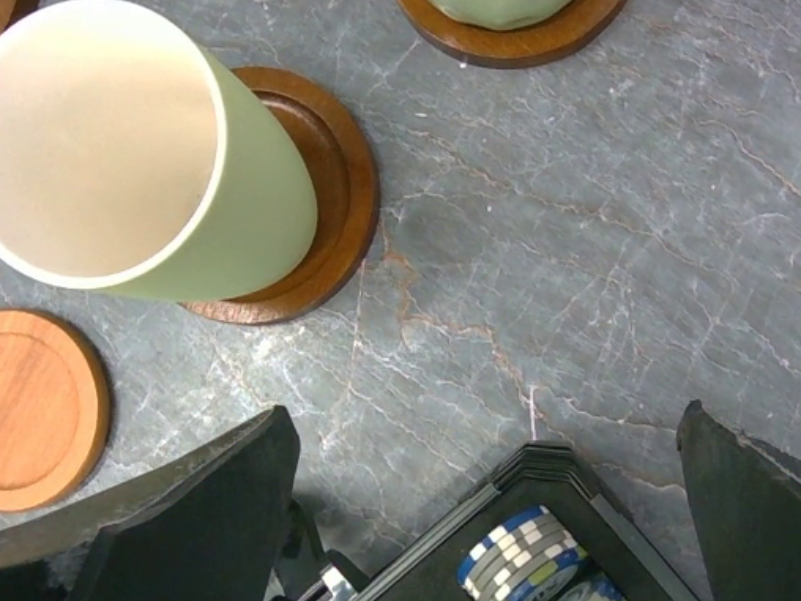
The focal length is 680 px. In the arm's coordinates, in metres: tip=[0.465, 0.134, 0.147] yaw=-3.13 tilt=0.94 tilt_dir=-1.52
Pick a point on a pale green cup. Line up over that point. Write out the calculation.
Pale green cup: pixel (131, 179)
Where the gripper would land: (511, 404)
Error right in the image ≈ -0.137 m
Error up in the image ≈ 0.084 m
Image right, in the arm's axes = (cos(yaw), sin(yaw)) = (cos(-3.13), sin(-3.13)) = (-1.000, -0.012)
Image up, in the arm's axes = (-sin(yaw), cos(yaw)) = (0.012, -1.000)
Move = error right × image right + error up × image up = -0.137 × (-1.000, -0.012) + 0.084 × (0.012, -1.000) = (0.138, -0.082) m
Target = tip + move = (0.465, 0.134) + (0.138, -0.082) = (0.603, 0.052) m
Distance to move = √(0.138² + (-0.082)²) = 0.161 m
Already lined up (within 0.02 m)? 0.161 ≥ 0.02, so no
